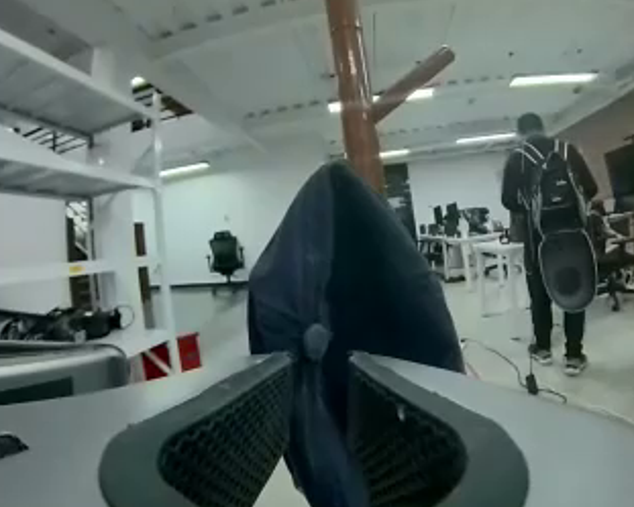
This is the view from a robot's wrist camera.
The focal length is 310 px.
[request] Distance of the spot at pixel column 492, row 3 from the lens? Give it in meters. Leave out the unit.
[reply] 1.88
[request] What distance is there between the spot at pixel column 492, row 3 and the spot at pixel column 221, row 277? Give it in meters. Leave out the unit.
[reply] 5.06
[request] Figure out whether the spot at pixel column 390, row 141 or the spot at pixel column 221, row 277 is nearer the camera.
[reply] spot at pixel column 390, row 141
